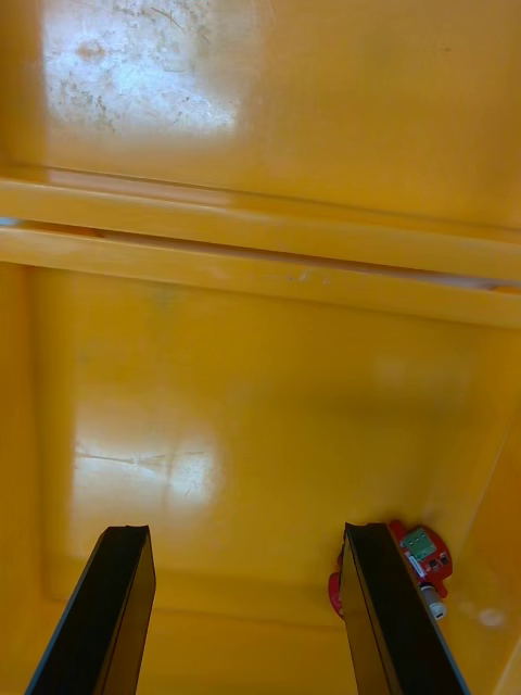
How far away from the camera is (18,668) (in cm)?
28.4

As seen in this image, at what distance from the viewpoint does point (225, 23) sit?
200 mm

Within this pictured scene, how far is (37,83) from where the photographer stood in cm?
21.0

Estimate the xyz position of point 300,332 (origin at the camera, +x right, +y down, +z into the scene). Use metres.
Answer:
(0.029, -0.002, 0.250)

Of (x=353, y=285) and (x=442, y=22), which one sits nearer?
(x=353, y=285)

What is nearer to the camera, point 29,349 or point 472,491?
point 29,349

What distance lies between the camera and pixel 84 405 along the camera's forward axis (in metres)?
0.27

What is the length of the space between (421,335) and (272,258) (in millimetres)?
121

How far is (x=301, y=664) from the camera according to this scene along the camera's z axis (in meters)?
0.31

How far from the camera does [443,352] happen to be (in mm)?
252

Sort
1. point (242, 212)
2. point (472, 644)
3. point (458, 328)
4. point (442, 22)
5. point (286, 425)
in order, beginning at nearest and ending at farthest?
point (242, 212) → point (442, 22) → point (458, 328) → point (286, 425) → point (472, 644)

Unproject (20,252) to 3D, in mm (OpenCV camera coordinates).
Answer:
(-95, -35, 176)

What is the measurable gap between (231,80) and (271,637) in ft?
1.22

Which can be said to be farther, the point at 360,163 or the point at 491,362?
the point at 491,362

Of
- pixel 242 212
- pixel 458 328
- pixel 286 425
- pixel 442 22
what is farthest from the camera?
pixel 286 425

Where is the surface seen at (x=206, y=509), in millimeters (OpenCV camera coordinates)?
(-30, 119, 294)

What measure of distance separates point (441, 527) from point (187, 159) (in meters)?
0.29

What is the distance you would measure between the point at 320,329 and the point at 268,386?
0.05 meters

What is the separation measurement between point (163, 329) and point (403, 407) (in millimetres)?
154

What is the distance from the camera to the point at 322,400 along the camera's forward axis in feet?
0.87

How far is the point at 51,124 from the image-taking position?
216 mm

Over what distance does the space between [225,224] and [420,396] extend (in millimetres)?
168

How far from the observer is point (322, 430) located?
0.27m
